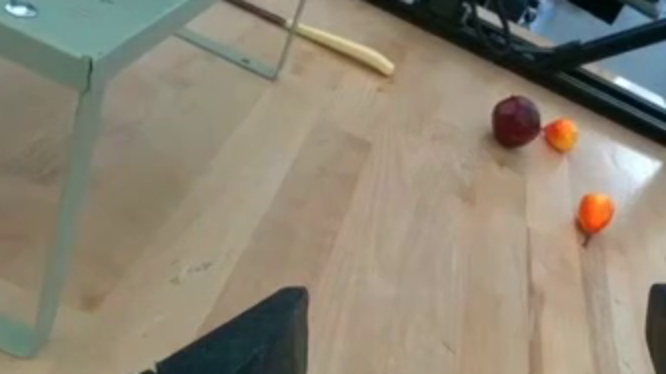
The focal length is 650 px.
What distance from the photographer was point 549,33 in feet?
3.253

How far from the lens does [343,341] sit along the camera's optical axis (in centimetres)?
35.9

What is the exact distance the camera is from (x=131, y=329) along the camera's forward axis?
322mm

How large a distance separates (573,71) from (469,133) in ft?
0.891

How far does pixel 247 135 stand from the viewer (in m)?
0.476

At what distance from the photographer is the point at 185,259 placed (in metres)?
0.368

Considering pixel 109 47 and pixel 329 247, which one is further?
pixel 329 247

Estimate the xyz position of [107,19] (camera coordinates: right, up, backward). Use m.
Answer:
(-0.075, 0.057, -0.230)

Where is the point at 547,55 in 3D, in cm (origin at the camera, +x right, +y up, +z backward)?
(26.1, 16.1, -76.2)

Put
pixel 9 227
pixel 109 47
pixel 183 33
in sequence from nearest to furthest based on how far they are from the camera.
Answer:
pixel 109 47 < pixel 9 227 < pixel 183 33

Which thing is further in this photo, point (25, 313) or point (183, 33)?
point (183, 33)

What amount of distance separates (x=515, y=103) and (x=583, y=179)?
0.340ft

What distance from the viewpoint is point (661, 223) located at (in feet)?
1.958

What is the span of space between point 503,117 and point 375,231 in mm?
221

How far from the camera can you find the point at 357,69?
2.013 feet

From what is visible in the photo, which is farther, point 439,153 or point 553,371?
point 439,153

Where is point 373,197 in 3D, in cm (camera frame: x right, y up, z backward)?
(3.0, -0.7, -46.9)

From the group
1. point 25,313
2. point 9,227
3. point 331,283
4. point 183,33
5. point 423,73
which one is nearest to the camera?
point 25,313

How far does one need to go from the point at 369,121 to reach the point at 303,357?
45.8 centimetres

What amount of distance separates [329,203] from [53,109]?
182 mm

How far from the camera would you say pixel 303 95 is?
544mm

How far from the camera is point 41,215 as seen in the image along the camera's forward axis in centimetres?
35.8

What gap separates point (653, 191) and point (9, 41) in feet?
2.033
